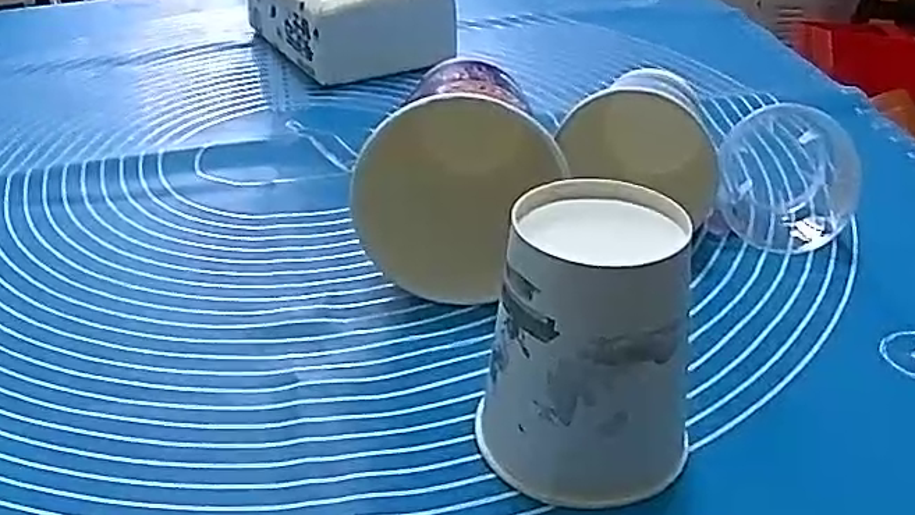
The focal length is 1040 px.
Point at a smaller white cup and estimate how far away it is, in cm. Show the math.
Position in the image: (642, 128)
Opposite edges: (579, 105), (718, 164)
Apparent span = √((718 - 579)² + (164 - 105)²) = 151 px
Real span ≈ 6.0 cm
Depth = focal length · real span / apparent span = 1040 · 6.0 / 151 = 41.3 cm
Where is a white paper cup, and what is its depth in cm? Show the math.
Position in the image: (581, 423)
Opposite edges: (579, 507), (589, 180)
Apparent span = √((589 - 579)² + (507 - 180)²) = 327 px
Real span ≈ 9.6 cm
Depth = focal length · real span / apparent span = 1040 · 9.6 / 327 = 30.5 cm
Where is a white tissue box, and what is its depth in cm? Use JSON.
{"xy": [341, 28], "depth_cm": 57.5}
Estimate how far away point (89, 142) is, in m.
0.54
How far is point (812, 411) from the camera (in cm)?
33.2
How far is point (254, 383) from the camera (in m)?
0.36
